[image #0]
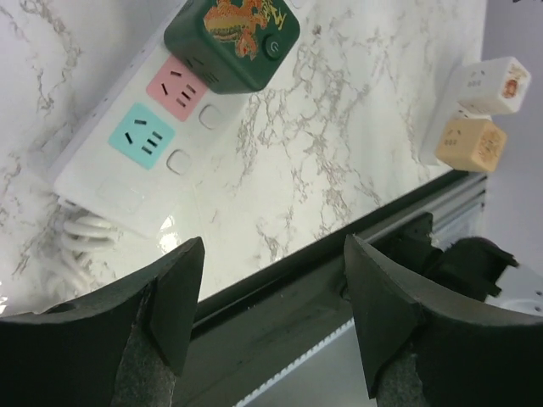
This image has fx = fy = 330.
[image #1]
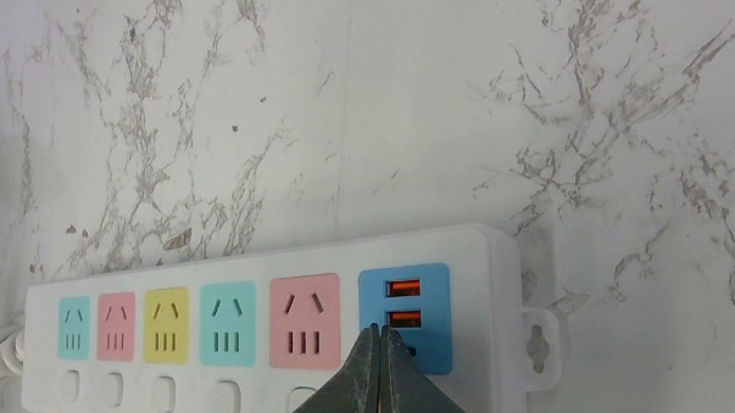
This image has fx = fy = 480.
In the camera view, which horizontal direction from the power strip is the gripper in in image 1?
right
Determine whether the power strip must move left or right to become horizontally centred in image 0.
right
